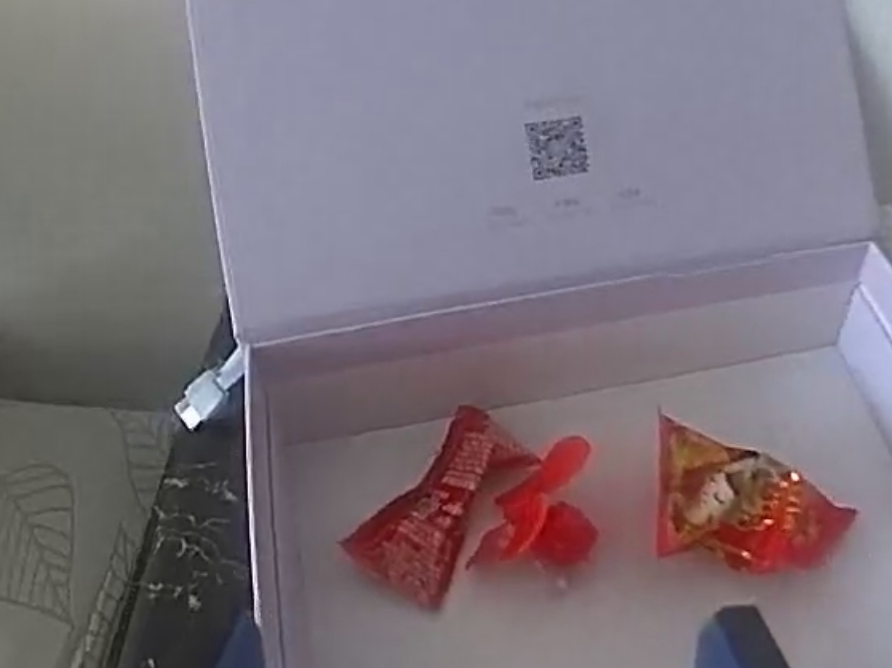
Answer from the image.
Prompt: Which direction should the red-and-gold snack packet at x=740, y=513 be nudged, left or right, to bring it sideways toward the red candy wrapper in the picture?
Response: left

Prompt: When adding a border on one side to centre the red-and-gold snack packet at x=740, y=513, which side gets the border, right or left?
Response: right

